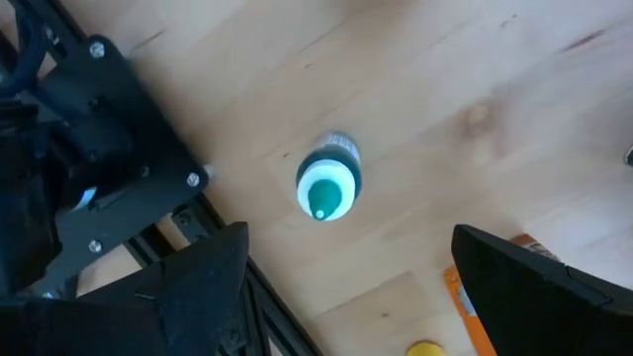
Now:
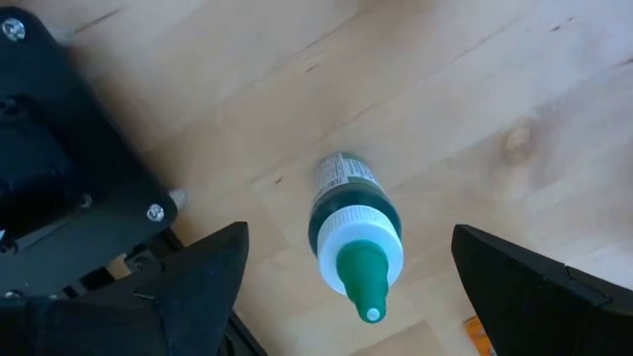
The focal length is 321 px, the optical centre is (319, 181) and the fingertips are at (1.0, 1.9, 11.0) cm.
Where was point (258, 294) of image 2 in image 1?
[273, 249]
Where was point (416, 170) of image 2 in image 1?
[394, 143]
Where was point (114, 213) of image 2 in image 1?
[164, 179]
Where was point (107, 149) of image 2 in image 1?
[159, 132]
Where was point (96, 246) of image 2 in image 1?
[151, 206]
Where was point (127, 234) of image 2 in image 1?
[172, 197]
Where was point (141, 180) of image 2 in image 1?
[183, 155]
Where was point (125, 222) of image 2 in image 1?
[171, 187]
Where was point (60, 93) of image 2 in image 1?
[126, 93]
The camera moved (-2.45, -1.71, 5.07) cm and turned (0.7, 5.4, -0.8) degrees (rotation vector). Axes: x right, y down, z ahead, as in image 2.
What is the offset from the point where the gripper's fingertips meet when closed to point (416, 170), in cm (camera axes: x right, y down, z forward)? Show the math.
Same point in image 1: (394, 143)
Lens distortion: small
Corrected for the turn = (394, 143) rotated by (-0.7, -5.4, 0.8) degrees = (363, 148)
Shift in x = 363 - 416 = -53 px
Pixels from centre = 363 - 319 = 44 px
Depth = (focal length * move right - pixels from centre * move ahead) / shift = (321 * (-2.45) - 44 * 5.07) / (-53) = (-786.45 - 223.08) / (-53) = -1009.53 / (-53) = 19.0 cm
Right of the camera = (x - centre x) * depth / focal length = (416 - 319) * 19.0 / 321 = 5.7 cm
Down from the camera = (y - centre y) * depth / focal length = (170 - 181) * 19.0 / 321 = -0.7 cm
From the fingertips = (right, down, depth) - fingertips = (5.7, -0.7, 19.0) - (1.0, 1.9, 11.0) = (4.7, -2.6, 8.0) cm
Between the fingers? no
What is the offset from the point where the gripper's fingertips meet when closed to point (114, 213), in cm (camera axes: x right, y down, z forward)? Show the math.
Same point in image 1: (164, 179)
Lens distortion: small
Corrected for the turn = (164, 179) rotated by (-0.7, -5.4, 0.8) degrees = (125, 180)
Shift in y = 180 - 213 = -33 px
Pixels from centre = 180 - 181 = -1 px
Depth = (focal length * move down - pixels from centre * move ahead) / shift = (321 * (-1.71) - (-1) * 5.07) / (-33) = (-548.91 - (-5.07)) / (-33) = -543.84 / (-33) = 16.5 cm
Right of the camera: about -10.7 cm
Down from the camera: about 1.7 cm
From the fingertips = (right, down, depth) - fingertips = (-10.7, 1.7, 16.5) - (1.0, 1.9, 11.0) = (-11.7, -0.2, 5.5) cm
Between the fingers? no
